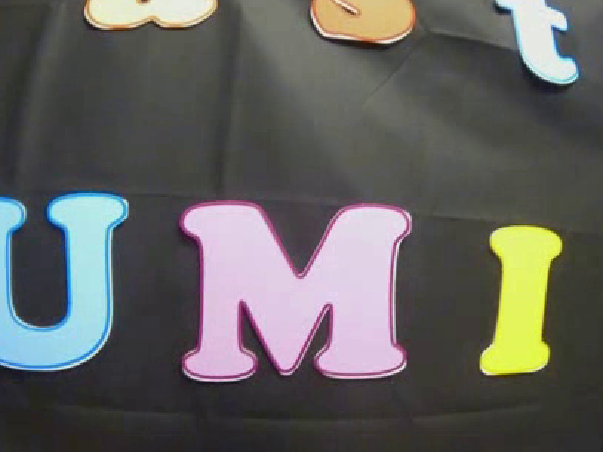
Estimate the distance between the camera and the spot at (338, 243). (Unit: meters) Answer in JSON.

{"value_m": 0.765}

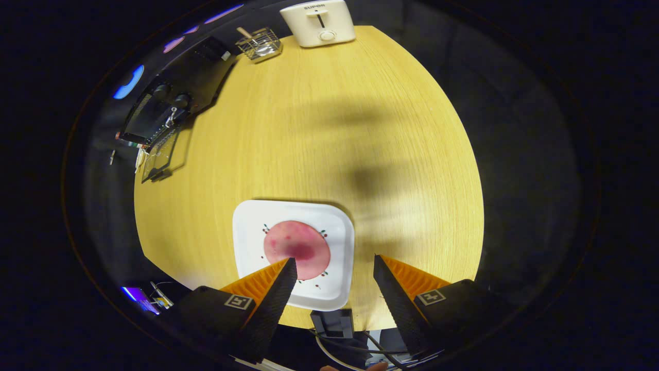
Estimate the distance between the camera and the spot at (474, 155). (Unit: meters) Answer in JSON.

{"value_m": 0.156}

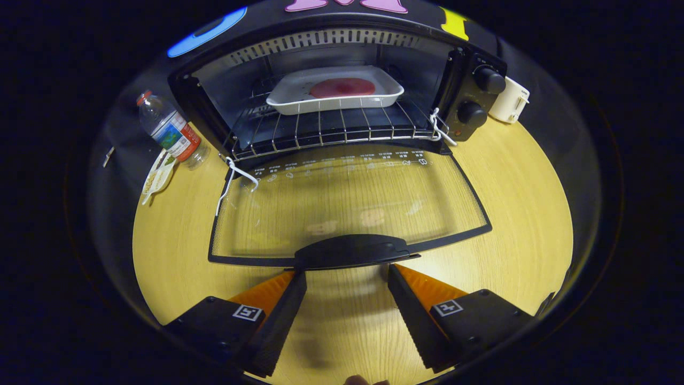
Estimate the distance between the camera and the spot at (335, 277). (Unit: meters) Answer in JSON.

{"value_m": 0.151}

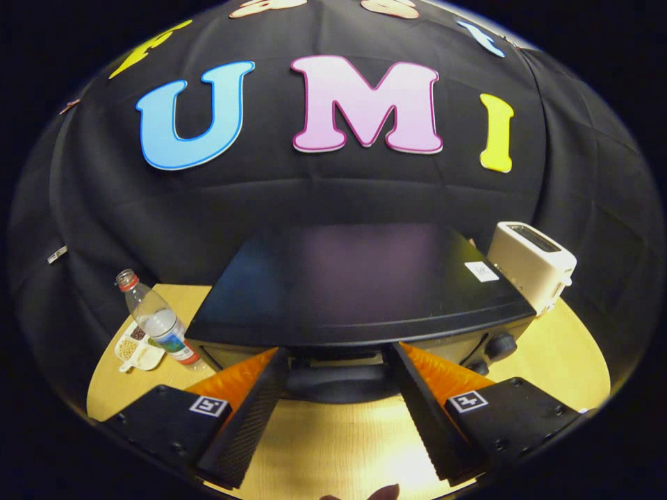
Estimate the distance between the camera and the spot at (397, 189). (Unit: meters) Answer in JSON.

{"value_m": 0.524}

